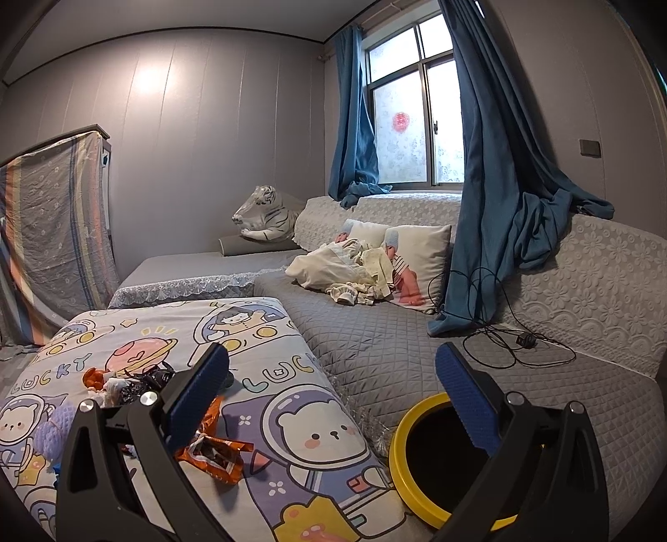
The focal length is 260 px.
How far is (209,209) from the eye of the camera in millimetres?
2175

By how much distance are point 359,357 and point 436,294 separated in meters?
0.47

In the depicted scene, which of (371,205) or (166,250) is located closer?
(371,205)

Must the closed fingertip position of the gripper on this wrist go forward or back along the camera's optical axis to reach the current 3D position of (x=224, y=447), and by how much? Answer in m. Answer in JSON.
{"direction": "forward", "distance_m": 0.075}

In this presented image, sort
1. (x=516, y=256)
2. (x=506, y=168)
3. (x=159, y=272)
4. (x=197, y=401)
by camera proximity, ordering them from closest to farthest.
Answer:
(x=197, y=401)
(x=516, y=256)
(x=506, y=168)
(x=159, y=272)

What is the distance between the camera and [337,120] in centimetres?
236.3

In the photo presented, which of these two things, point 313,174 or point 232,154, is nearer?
point 232,154

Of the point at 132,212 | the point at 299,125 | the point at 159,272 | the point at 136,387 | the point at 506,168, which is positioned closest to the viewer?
the point at 136,387

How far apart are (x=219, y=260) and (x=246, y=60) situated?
7.089 feet

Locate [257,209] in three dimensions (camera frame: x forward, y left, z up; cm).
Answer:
(217.1, 67.5, 54.6)

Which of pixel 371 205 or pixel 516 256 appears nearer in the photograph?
pixel 516 256

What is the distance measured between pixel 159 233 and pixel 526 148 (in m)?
2.77

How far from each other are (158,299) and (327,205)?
150.6 cm

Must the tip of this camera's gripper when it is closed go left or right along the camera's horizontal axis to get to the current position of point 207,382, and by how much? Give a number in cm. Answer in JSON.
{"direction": "left", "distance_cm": 5.2}

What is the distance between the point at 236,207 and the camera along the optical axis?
230.5cm

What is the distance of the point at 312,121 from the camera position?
248.1 cm

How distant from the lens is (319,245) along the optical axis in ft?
6.72

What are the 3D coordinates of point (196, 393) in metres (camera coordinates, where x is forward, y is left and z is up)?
(0.078, 0.051, -0.046)

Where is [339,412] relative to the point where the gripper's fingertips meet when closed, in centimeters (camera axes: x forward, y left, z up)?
(20.8, -0.9, -17.1)

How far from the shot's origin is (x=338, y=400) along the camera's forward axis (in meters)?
0.38

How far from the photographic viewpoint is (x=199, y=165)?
2.02m

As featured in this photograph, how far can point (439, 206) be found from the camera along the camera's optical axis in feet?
3.94

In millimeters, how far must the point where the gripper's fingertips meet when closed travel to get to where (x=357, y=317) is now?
800

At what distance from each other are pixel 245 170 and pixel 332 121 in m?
1.06

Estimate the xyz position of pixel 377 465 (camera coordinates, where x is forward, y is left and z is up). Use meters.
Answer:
(0.245, -0.054, -0.238)

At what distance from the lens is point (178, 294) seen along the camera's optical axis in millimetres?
1305

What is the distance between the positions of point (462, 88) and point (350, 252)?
1061 millimetres
